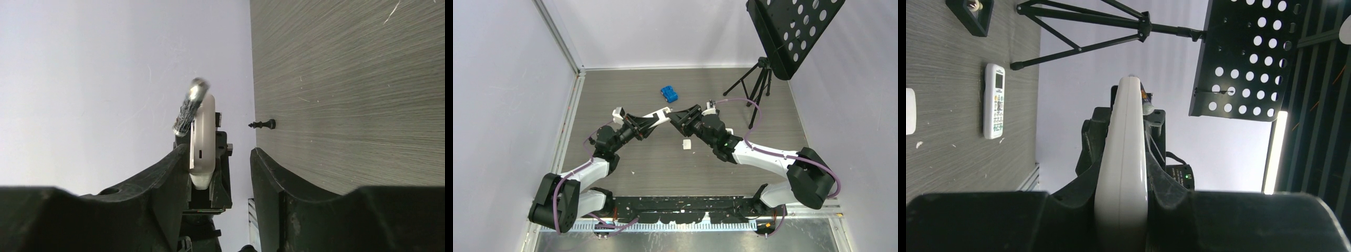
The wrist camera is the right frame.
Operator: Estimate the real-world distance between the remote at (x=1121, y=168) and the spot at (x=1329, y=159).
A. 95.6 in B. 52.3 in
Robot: A. 95.6 in
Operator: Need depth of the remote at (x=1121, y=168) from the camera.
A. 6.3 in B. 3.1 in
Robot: B. 3.1 in
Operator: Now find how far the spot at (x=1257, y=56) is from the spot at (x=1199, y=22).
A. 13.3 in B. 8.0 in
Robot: A. 13.3 in
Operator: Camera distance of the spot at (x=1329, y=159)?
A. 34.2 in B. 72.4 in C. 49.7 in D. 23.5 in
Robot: B. 72.4 in
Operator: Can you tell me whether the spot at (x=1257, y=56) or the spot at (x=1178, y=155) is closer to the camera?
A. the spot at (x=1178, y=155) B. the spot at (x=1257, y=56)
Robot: B. the spot at (x=1257, y=56)
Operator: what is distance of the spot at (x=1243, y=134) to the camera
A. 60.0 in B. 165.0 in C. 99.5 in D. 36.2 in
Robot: D. 36.2 in
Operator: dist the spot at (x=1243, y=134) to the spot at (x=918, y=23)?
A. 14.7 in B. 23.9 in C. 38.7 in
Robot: C. 38.7 in
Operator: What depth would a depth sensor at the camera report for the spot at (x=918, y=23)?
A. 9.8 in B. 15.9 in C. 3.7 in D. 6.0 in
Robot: A. 9.8 in
